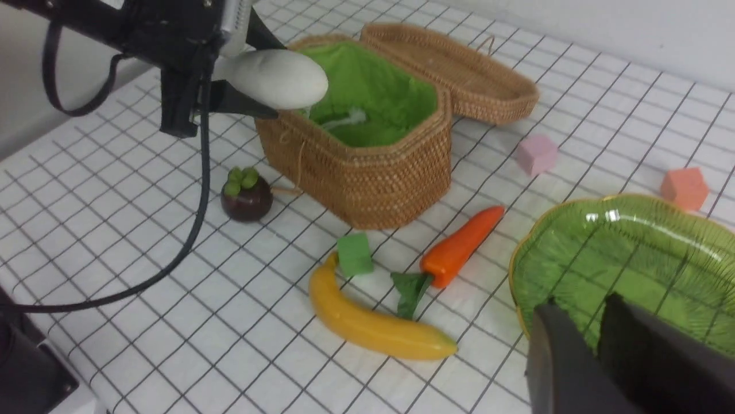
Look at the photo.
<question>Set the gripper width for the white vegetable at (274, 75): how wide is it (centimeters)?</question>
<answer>Around 4.7 cm, I'd say.</answer>
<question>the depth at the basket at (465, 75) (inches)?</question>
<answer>Roughly 30.5 in from the viewpoint.</answer>
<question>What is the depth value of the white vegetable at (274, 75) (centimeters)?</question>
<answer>The camera is 42.2 cm from the white vegetable at (274, 75).</answer>
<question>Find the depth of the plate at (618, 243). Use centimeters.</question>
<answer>I'd say 59.2 cm.</answer>
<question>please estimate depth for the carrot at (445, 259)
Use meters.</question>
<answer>0.565 m, roughly.</answer>
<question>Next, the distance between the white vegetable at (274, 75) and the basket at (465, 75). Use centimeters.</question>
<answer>About 42.2 cm.</answer>
